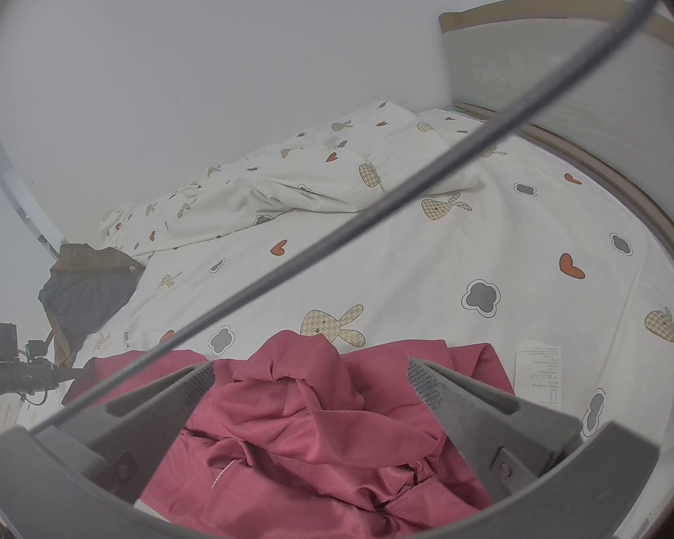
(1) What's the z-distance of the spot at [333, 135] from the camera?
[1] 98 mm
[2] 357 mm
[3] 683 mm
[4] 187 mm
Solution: 3
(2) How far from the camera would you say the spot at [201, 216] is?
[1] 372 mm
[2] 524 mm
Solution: 2
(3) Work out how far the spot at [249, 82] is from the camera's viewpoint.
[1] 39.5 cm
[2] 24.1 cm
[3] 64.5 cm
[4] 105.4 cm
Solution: 3
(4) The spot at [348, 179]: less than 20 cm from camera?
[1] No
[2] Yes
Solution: 1
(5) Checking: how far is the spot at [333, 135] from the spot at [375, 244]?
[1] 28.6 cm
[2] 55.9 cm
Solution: 2
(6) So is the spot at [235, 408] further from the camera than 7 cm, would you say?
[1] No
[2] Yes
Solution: 2
